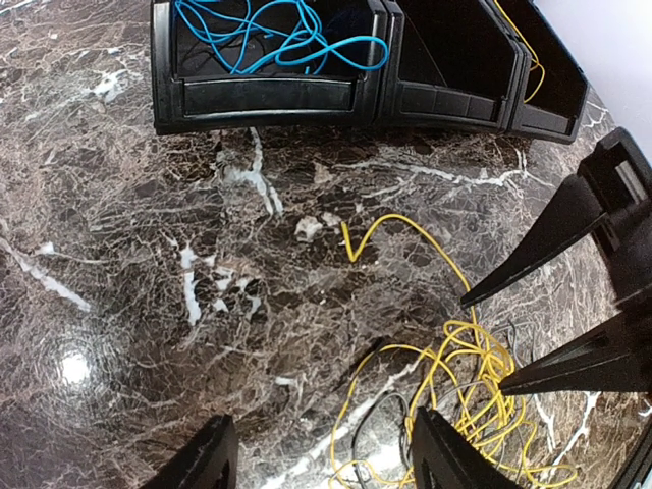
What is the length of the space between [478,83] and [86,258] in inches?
11.51

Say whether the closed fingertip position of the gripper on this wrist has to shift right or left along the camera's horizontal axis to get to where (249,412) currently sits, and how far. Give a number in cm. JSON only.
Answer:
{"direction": "left", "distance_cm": 3.5}

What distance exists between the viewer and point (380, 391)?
0.576ft

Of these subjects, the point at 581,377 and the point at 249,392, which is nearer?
the point at 581,377

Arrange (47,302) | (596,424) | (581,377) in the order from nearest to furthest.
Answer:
(581,377), (47,302), (596,424)

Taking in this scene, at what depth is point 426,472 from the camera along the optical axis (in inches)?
2.52

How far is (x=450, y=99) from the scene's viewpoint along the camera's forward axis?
20.4cm

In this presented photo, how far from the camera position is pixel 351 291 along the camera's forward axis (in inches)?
7.41

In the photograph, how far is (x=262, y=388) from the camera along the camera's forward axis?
0.159 metres

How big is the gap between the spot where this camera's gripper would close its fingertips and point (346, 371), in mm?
83

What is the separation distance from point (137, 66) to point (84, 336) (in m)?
0.172

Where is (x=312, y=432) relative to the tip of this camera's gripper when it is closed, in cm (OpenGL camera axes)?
(-0.5, -4.0, -6.6)

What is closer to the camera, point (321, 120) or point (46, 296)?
point (46, 296)

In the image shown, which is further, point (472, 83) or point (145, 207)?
point (472, 83)

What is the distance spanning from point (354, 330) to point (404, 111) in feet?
0.431

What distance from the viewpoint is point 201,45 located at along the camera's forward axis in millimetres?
207

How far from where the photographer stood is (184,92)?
149mm

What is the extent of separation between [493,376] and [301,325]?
0.134 meters

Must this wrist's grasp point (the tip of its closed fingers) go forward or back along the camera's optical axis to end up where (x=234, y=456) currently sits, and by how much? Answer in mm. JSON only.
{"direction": "back", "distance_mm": 19}

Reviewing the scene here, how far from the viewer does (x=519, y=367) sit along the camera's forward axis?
20.8 cm

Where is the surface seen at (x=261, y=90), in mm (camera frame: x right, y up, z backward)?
(-28, 78, -163)

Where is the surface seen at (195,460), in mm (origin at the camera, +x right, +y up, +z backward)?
(-27, -47, -64)

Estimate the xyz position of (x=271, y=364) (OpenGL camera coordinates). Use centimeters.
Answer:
(-2.2, -5.8, -16.4)

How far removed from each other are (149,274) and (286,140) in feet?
0.366

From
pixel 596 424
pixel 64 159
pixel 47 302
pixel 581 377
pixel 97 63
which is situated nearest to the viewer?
pixel 581 377

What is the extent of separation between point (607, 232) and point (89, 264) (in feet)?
0.816

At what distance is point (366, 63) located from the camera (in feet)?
0.559
